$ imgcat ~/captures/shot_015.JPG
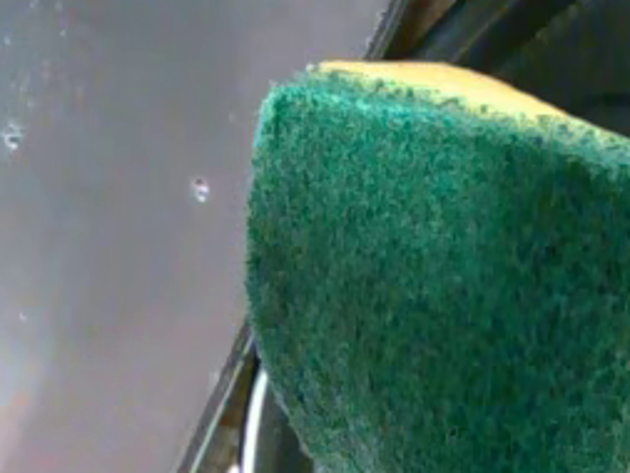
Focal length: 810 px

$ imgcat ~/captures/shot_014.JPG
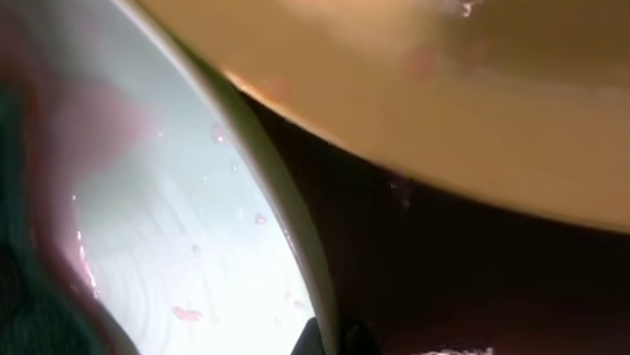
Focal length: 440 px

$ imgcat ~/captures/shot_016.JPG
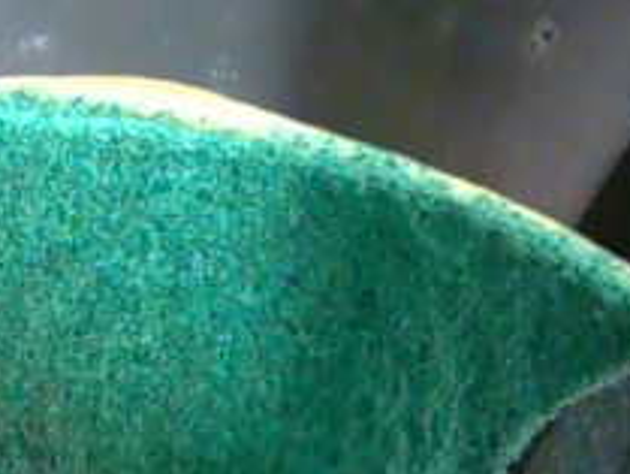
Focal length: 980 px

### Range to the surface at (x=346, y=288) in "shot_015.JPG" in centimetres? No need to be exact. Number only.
8

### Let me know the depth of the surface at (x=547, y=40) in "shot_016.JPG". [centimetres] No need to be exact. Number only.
23

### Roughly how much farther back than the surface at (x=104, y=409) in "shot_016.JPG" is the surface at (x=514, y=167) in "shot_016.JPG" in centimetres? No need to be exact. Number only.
15

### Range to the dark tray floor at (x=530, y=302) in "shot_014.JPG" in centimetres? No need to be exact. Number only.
8

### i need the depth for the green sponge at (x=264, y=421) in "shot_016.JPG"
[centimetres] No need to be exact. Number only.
7

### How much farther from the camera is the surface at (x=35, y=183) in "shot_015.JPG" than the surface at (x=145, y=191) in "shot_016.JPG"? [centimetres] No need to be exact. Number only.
14

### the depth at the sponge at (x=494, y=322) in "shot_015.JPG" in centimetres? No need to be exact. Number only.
7

